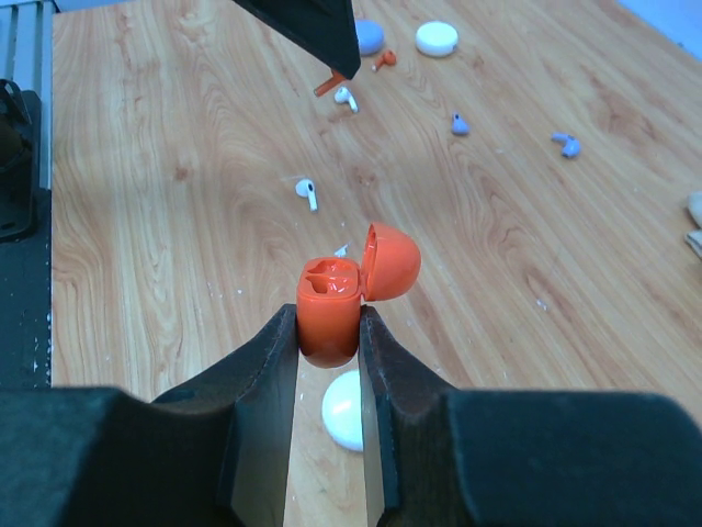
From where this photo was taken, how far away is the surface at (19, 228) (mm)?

The camera is 353 millimeters from the surface at (19, 228).

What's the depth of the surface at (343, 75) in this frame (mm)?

I'd say 261 millimeters.

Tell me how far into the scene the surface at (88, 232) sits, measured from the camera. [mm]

362 millimeters or so.

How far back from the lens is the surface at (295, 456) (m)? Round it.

0.27 meters or so.

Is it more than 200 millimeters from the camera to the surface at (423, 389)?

no

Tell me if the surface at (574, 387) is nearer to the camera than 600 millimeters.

yes

